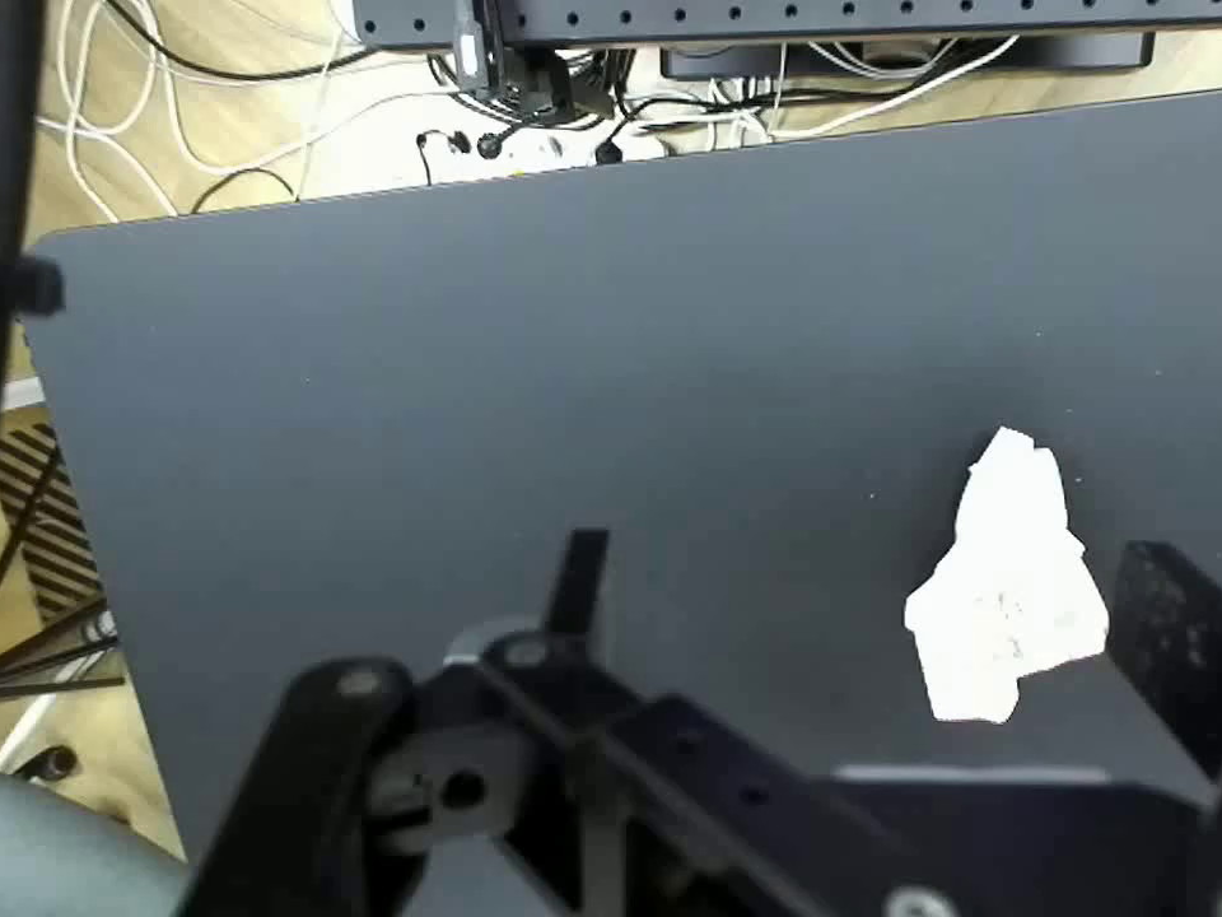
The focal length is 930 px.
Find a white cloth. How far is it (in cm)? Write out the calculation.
Position in the image: (1007, 609)
Edge pixels: (905, 608), (1082, 548)
Span in pixels = √((1082 - 905)² + (608 - 548)²) = 187 px
Actual span ≈ 11.2 cm
Depth = focal length · actual span / span in pixels = 930 · 11.2 / 187 = 55.7 cm
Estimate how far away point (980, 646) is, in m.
0.57
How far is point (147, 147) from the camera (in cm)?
153.4
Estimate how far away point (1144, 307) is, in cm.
52.4
